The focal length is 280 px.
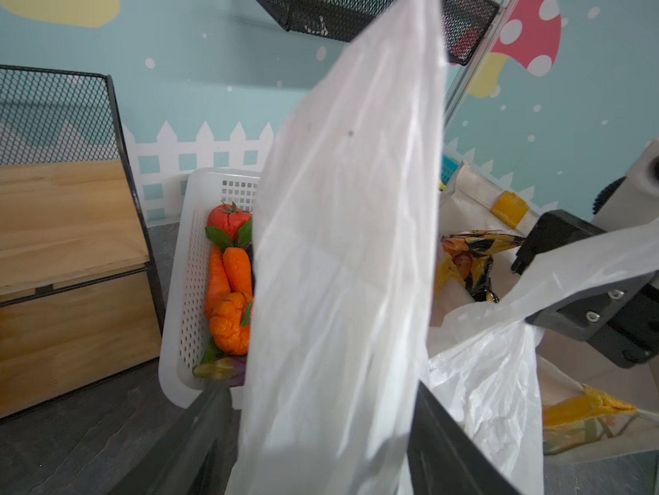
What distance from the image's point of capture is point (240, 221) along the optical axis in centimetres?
43.3

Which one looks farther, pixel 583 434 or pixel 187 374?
pixel 583 434

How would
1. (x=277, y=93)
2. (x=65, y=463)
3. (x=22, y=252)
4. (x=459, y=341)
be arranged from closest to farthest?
(x=459, y=341), (x=22, y=252), (x=65, y=463), (x=277, y=93)

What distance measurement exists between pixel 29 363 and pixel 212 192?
0.959ft

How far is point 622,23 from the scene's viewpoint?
0.557 m

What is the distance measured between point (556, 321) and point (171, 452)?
234 millimetres

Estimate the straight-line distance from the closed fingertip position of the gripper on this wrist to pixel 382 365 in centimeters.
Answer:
3.0

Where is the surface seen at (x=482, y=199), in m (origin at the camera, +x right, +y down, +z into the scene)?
(0.215, -0.065, 0.402)

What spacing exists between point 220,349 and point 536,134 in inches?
32.58

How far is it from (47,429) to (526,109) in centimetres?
101.0

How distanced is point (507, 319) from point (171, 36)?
47.8cm

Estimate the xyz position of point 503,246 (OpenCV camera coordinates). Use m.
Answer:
(0.204, -0.001, 0.336)

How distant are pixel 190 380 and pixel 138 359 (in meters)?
0.103

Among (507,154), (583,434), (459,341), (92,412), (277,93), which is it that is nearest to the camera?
(459,341)

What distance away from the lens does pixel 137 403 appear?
0.985 feet

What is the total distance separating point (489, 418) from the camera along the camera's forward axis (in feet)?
0.613

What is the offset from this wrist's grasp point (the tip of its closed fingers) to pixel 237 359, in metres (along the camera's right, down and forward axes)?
(-0.099, 0.070, 0.215)

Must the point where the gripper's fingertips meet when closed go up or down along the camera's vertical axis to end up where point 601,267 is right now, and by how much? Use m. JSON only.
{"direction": "up", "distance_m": 0.039}

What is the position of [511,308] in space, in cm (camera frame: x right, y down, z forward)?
(10.7, 3.4, 17.0)

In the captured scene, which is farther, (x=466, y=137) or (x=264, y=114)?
(x=466, y=137)

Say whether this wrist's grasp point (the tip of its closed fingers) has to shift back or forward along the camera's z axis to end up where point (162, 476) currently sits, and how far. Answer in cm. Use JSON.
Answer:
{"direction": "back", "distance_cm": 3.8}

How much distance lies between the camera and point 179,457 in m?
0.063

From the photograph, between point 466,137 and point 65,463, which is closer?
point 65,463

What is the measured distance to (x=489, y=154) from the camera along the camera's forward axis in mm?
789

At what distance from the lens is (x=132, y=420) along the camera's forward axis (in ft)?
0.949

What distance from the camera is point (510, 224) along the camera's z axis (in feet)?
1.291

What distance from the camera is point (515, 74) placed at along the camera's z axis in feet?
2.307
